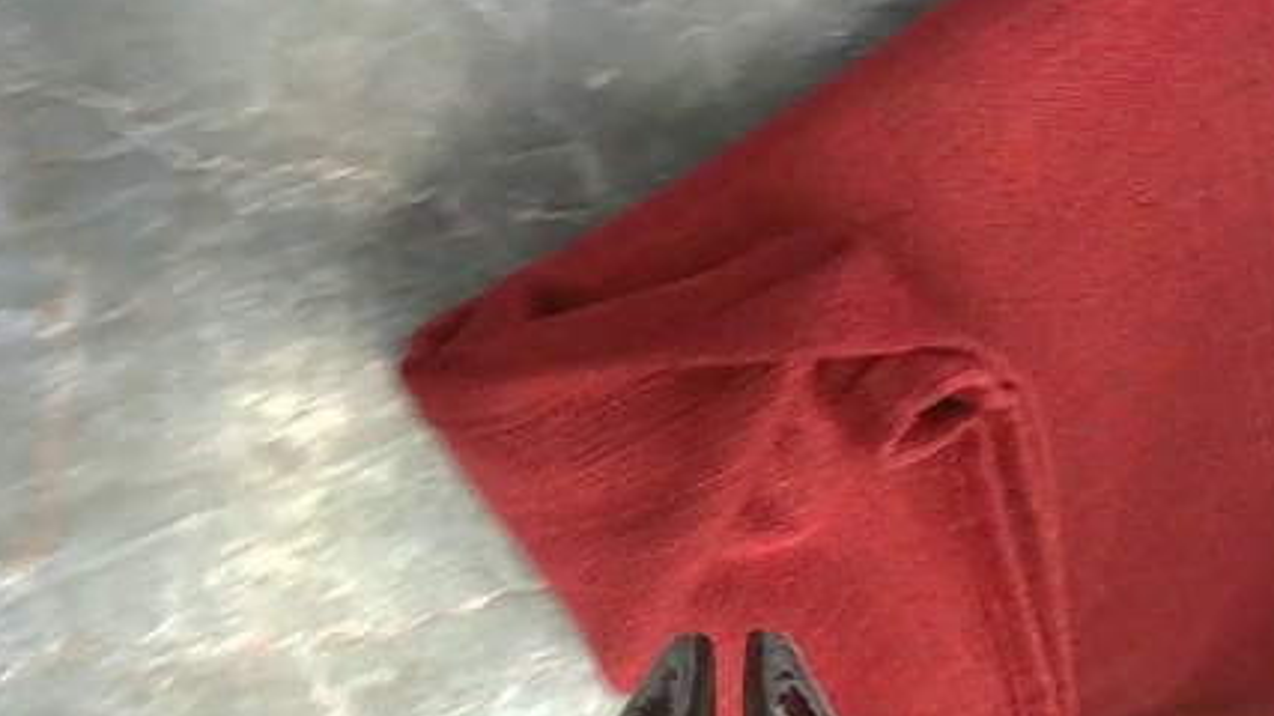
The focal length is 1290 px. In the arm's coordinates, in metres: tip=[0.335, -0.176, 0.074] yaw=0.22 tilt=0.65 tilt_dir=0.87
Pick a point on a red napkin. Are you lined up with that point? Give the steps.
Red napkin: at (902, 407)
Going straight down, the gripper lands at: (594, 524)
Offset right in the image ≈ 0.038 m
Offset up in the image ≈ 0.015 m
Image right, in the arm's axes = (cos(yaw), sin(yaw)) = (cos(0.22), sin(0.22)) = (0.976, 0.218)
Image up, in the arm's axes = (-sin(yaw), cos(yaw)) = (-0.218, 0.976)
Move = offset right * image right + offset up * image up = 0.038 * (0.976, 0.218) + 0.015 * (-0.218, 0.976) = (0.034, 0.023) m
Target = tip + move = (0.335, -0.176) + (0.034, 0.023) = (0.369, -0.153) m
Length of the move = sqrt(0.034^2 + 0.023^2) = 0.041 m
Lined up (within 0.02 m)? 0.041 >= 0.02, so no
